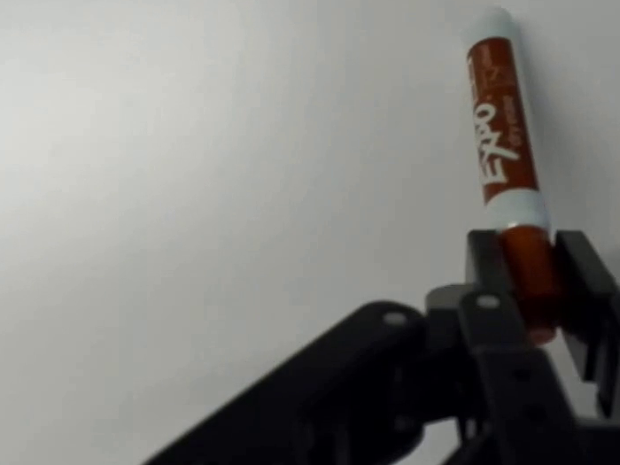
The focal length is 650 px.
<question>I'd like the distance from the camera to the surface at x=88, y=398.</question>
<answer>roughly 24.9 cm</answer>
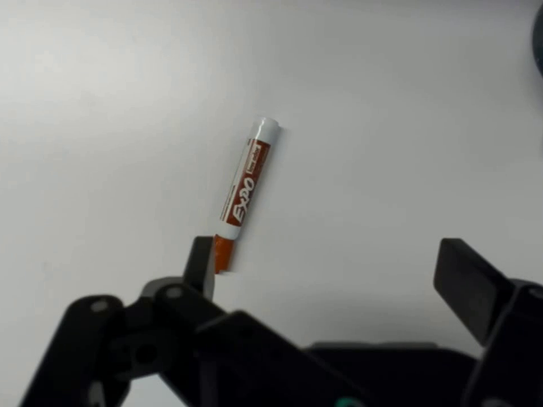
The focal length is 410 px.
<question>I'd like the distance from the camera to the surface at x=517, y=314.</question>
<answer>roughly 10.3 cm</answer>
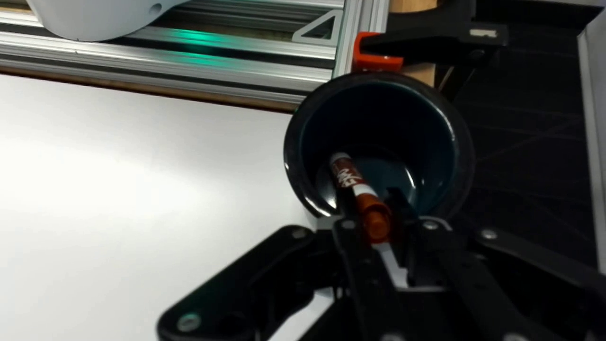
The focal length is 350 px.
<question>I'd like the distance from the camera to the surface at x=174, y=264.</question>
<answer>roughly 26.8 cm</answer>
